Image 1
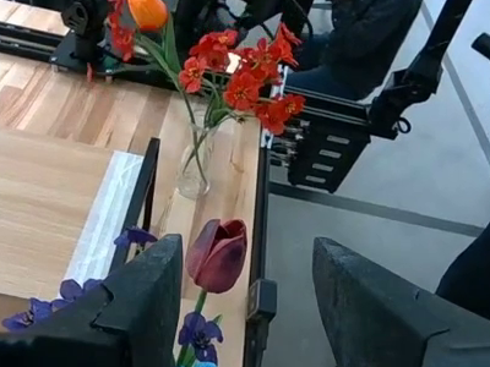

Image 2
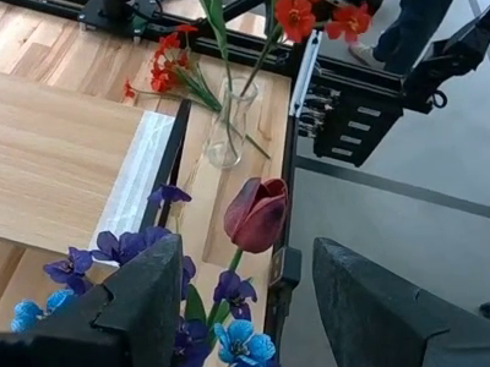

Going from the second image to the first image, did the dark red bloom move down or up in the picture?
up
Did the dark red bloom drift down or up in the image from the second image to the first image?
up
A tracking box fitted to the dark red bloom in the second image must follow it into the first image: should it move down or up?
up
